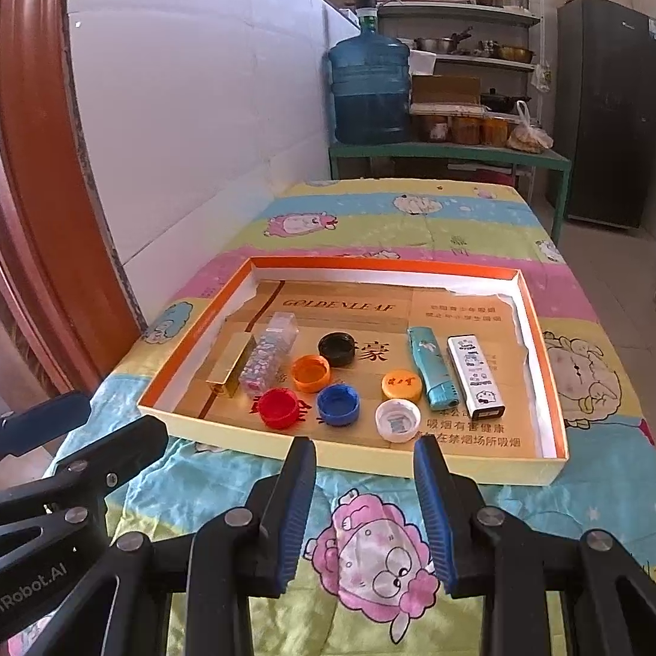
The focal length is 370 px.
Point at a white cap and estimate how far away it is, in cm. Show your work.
Position in the image: (396, 418)
Opposite edges: (375, 421), (420, 421)
Size in pixels = 420 - 375 = 45 px
True size: about 3.2 cm
Depth = focal length * true size / size in pixels = 370 * 3.2 / 45 = 26.3 cm
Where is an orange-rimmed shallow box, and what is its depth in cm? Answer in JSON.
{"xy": [372, 299], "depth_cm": 37.7}
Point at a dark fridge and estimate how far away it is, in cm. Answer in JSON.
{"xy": [612, 136], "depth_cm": 150.9}
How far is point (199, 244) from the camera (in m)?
0.47
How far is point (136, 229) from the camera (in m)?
0.34
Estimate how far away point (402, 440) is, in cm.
24.4
